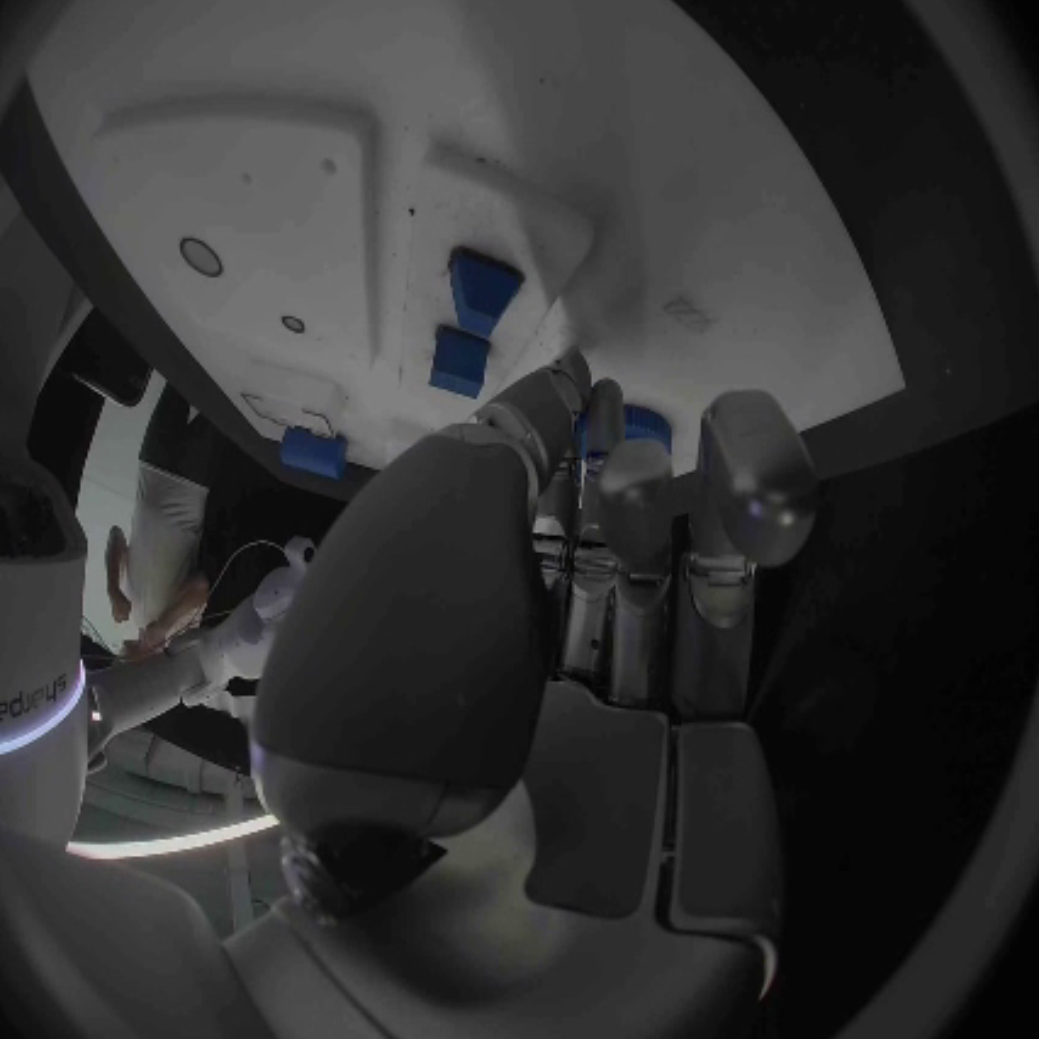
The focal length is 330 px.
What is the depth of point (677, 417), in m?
0.161
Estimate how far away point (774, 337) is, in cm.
9.7
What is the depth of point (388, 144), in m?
0.072
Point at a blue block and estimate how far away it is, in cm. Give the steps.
Pixel: (483, 288)
Endpoints: (451, 282), (504, 306)
Span in pixels = √((504 - 451)² + (306 - 282)²) = 58 px
Physical span ≈ 1.7 cm
Distance = focal length × physical span / span in pixels = 330 × 1.7 / 58 = 9.7 cm
